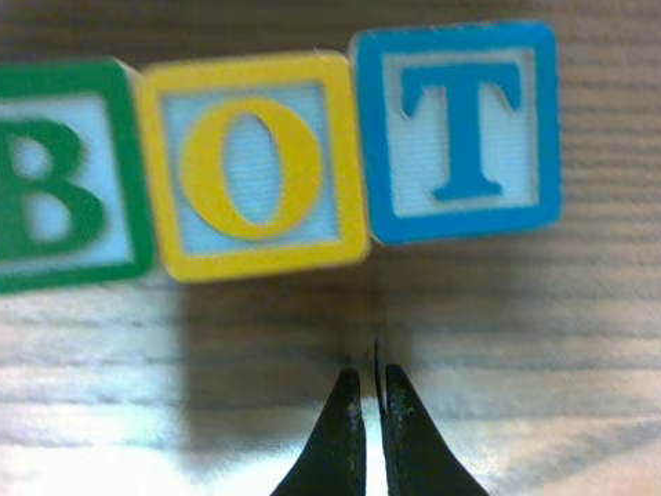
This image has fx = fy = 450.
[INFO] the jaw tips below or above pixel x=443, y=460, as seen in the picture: Above
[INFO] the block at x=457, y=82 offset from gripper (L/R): 1.4 centimetres right
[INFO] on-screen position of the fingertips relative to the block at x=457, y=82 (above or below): Below
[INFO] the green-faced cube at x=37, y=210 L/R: Left
